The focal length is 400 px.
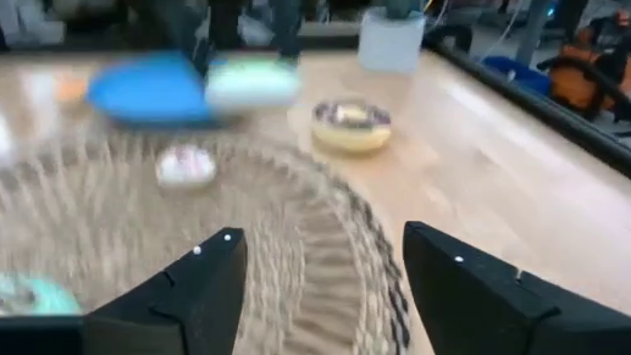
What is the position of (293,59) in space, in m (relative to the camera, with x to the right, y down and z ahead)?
(-0.010, -0.053, 0.177)

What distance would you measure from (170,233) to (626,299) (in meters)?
0.303

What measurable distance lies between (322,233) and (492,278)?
0.715ft

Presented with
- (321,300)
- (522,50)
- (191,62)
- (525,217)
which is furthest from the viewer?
(522,50)

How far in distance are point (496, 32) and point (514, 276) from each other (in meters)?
4.328

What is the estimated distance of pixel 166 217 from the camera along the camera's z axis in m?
0.286

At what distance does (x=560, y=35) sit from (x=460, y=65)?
3759mm

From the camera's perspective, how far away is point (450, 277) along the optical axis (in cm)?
8.4

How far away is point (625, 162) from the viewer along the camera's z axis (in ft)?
1.312

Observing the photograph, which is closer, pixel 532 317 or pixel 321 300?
pixel 532 317

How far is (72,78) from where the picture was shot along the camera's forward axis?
0.526 m

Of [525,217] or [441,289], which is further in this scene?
[525,217]

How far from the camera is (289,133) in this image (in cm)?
42.9

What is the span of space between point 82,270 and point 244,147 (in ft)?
0.573

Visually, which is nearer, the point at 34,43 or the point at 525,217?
the point at 525,217

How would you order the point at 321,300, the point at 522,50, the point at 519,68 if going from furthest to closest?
the point at 522,50
the point at 519,68
the point at 321,300

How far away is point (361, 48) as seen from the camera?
0.633m

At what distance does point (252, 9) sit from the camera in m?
0.671

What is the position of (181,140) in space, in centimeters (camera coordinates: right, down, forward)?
(-13.0, -3.5, 37.7)

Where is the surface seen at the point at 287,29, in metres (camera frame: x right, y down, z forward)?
(-0.013, -0.066, 0.176)

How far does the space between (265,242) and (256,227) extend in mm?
17

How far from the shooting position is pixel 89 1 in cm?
18.7

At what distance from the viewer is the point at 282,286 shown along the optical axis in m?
0.246
